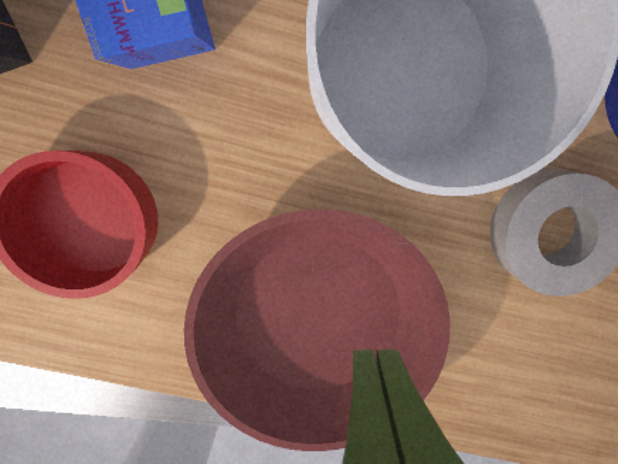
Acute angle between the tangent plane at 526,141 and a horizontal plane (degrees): 90
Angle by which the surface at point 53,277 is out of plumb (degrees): 4
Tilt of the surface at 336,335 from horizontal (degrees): 0
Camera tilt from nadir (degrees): 16
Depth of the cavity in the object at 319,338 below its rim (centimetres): 2.3
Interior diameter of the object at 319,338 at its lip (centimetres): 12.4
